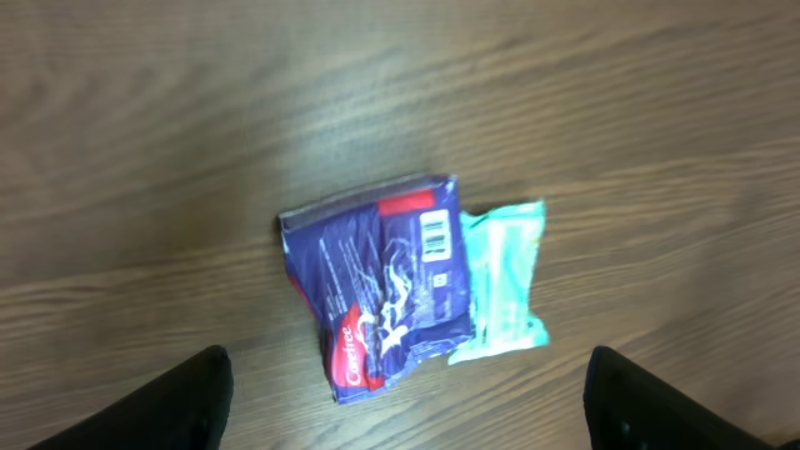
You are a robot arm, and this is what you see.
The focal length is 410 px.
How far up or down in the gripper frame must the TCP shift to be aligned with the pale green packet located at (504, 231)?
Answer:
down: 2.6 inches
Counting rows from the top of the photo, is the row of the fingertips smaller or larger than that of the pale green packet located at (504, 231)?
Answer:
larger
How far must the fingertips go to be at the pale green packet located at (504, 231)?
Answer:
8.8 inches
